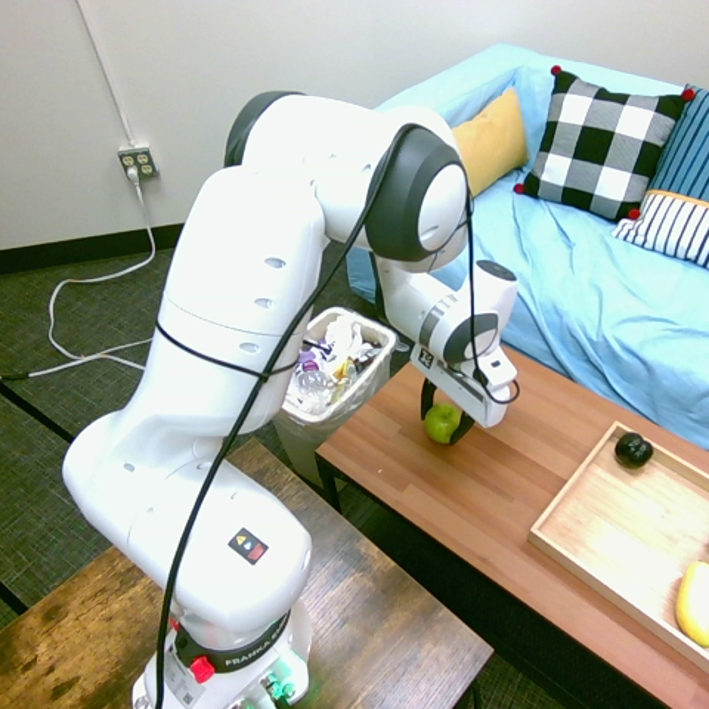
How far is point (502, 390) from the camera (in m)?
0.954
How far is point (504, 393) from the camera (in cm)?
95.6
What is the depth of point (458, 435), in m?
1.054
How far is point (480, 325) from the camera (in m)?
0.828
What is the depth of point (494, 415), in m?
0.963
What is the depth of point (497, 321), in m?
0.860
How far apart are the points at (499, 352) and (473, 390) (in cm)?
7.8
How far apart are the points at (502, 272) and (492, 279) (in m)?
0.031
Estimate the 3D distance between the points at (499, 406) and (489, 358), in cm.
8.3
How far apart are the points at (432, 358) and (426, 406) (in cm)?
11.2
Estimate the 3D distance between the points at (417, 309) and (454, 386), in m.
0.214
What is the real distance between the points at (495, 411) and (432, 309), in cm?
22.5
